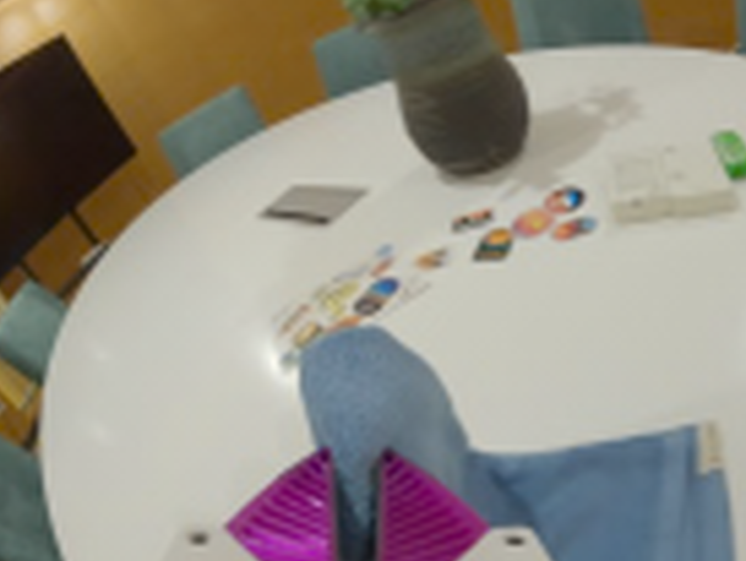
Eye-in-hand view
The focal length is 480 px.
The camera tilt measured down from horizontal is 31°.
